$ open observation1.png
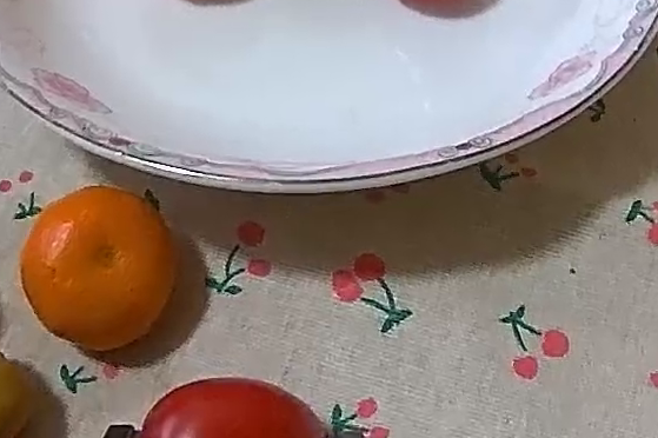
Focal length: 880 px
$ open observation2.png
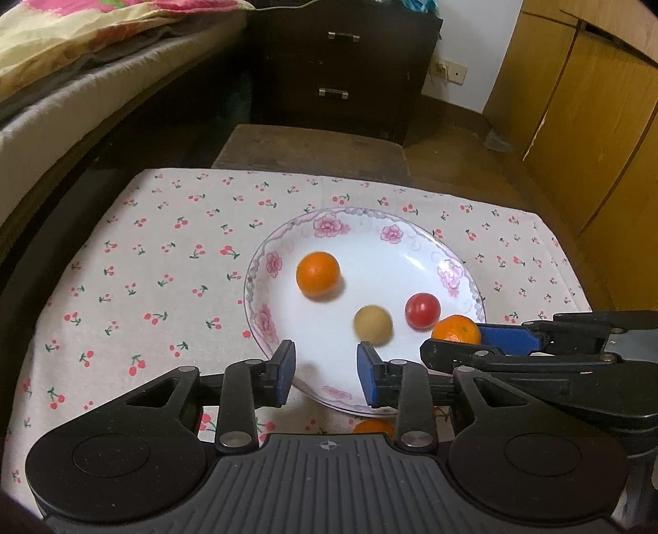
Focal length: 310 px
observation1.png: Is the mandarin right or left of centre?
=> left
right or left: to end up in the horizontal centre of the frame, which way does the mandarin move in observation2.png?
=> left
